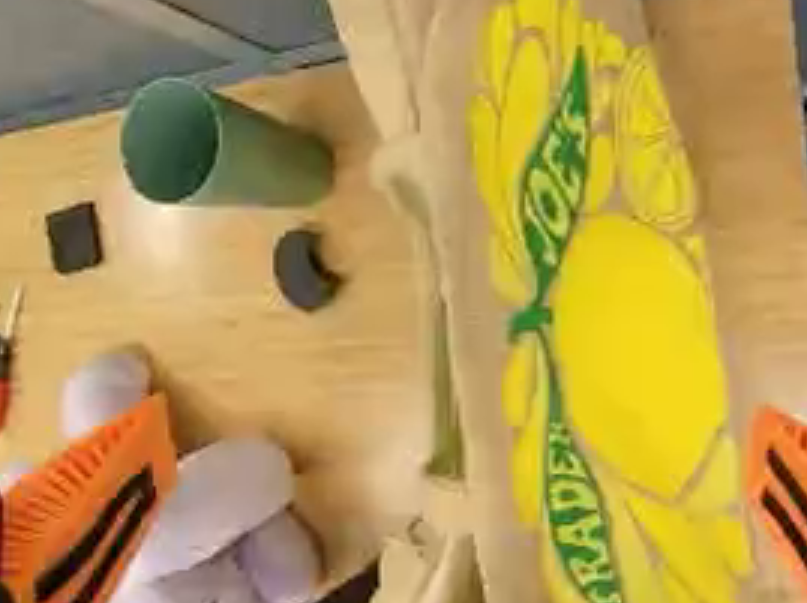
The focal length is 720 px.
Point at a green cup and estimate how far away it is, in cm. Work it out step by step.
Position in the image: (271, 157)
Edges: (120, 138), (327, 150)
Apparent size = √((327 - 120)² + (150 - 138)²) = 207 px
Physical size ≈ 16.8 cm
Distance from the camera = focal length · physical size / apparent size = 720 · 16.8 / 207 = 58.4 cm
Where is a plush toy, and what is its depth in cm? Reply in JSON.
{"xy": [226, 565], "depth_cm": 56.5}
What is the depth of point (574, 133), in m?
0.412
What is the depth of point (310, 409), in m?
0.663
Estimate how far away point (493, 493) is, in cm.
28.1
